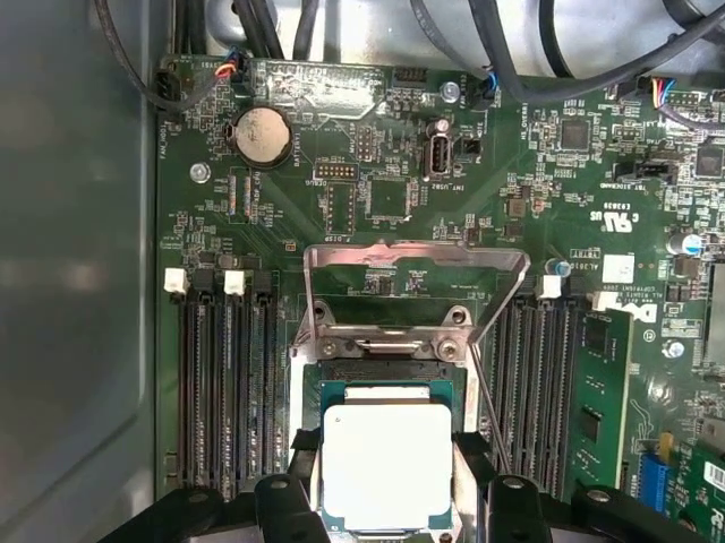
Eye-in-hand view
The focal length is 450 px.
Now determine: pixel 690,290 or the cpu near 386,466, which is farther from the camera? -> pixel 690,290
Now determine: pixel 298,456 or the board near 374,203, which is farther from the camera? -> board near 374,203
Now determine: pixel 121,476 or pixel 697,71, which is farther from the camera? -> pixel 697,71
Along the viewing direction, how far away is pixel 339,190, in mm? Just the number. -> 175
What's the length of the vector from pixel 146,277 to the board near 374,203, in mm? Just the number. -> 91
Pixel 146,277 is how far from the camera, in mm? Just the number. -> 168
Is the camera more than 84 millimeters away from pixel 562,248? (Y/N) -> Y.
